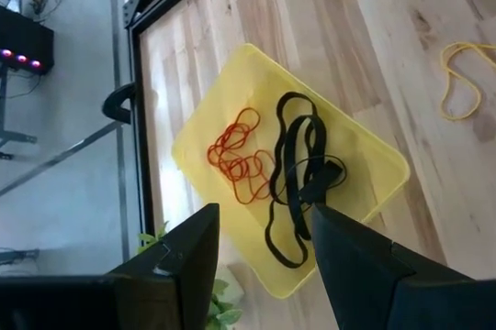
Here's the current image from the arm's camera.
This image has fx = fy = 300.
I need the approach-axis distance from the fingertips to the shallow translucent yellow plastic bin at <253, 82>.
about 0.349 m
